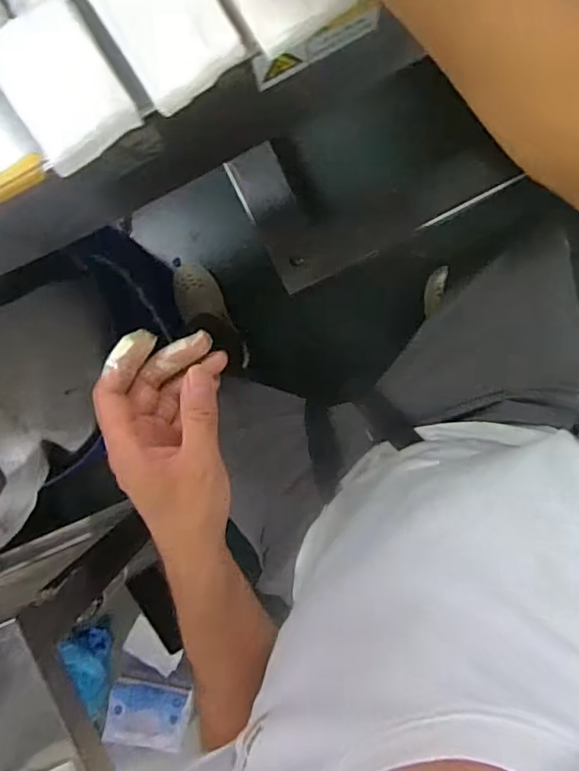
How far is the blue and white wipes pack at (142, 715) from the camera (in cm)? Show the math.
Opposite edges: (107, 710), (189, 723)
Physical span ≈ 14.7 cm
Span in pixels = √((189 - 107)² + (723 - 710)²) = 83 px
Focal length ≈ 560 px
Distance from the camera = focal length × physical span / span in pixels = 560 × 14.7 / 83 = 99.2 cm
